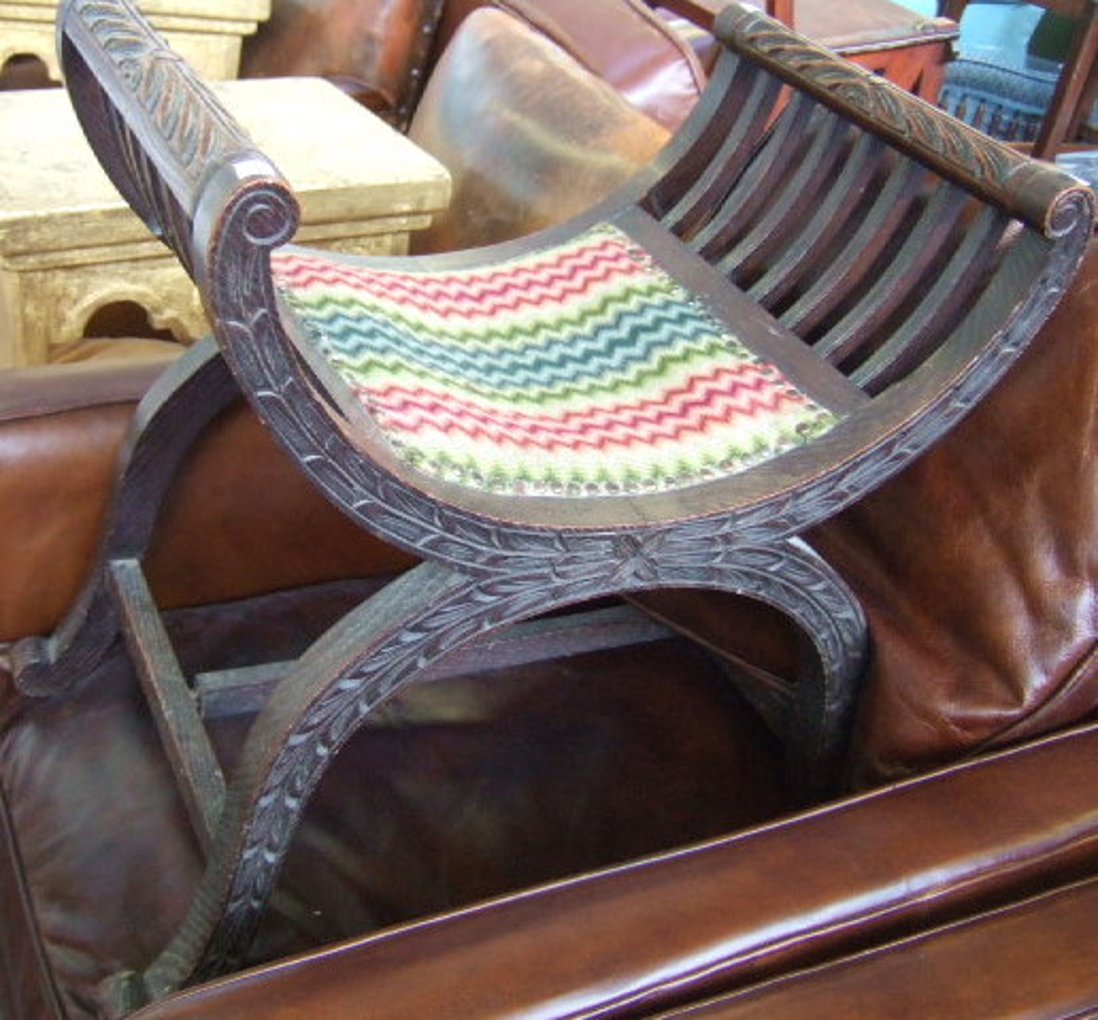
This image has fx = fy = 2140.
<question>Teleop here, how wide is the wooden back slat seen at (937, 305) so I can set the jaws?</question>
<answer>About 3 centimetres</answer>
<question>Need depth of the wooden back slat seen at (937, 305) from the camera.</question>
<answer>About 136 centimetres</answer>
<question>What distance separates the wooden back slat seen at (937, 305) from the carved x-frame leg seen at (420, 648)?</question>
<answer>About 39 centimetres</answer>
